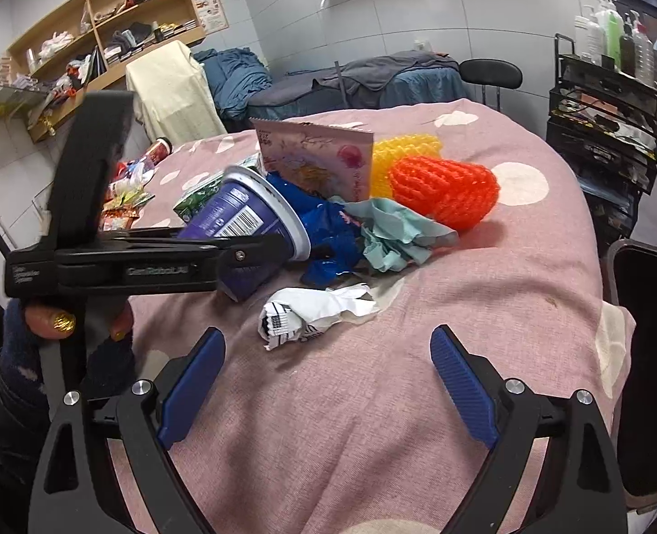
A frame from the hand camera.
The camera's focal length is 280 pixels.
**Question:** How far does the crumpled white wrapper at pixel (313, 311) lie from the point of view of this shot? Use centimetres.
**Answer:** 14.3

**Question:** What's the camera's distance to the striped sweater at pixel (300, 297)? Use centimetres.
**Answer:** No striped sweater in this image.

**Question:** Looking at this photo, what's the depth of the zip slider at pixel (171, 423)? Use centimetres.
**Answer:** Not in frame.

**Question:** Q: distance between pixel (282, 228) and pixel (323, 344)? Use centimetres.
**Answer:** 7.3

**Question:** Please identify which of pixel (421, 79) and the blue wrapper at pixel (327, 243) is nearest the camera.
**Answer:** blue wrapper at pixel (327, 243)

